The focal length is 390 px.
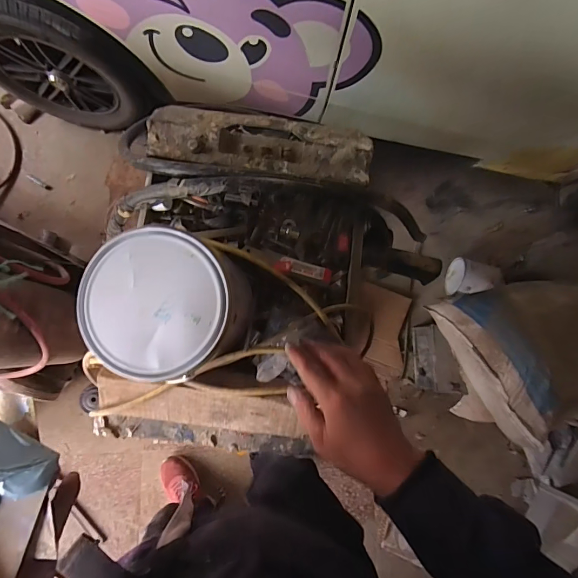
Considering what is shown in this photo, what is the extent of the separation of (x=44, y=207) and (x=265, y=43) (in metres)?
0.97

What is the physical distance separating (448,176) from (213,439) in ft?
4.59

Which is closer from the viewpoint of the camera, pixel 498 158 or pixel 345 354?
pixel 345 354

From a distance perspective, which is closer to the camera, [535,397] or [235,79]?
[535,397]

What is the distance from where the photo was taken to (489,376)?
0.95 metres

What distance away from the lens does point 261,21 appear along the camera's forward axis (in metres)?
0.88

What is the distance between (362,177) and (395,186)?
107.1 centimetres

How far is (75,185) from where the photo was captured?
144.5 cm

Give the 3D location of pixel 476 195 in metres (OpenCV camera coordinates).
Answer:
(0.743, -0.372, 1.546)

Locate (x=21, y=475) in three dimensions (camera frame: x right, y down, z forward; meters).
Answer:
(-0.177, 0.124, 0.259)

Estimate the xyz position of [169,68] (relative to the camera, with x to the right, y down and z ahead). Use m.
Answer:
(-0.321, -0.592, 1.045)

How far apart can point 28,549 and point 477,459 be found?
1401 millimetres

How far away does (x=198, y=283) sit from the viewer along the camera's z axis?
0.39m

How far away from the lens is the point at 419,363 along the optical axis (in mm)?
1372

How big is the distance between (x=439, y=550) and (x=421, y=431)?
1.08m

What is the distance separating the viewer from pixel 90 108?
1.33m

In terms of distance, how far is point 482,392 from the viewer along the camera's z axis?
998 mm

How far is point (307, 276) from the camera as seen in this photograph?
1.832 feet

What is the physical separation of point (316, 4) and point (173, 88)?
0.51 meters

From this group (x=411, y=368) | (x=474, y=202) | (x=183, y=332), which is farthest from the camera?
(x=474, y=202)

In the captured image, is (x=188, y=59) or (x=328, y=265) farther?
(x=188, y=59)

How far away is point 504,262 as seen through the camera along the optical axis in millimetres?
1451

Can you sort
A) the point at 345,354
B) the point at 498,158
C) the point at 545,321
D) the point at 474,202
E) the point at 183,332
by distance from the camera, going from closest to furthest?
1. the point at 183,332
2. the point at 345,354
3. the point at 545,321
4. the point at 498,158
5. the point at 474,202
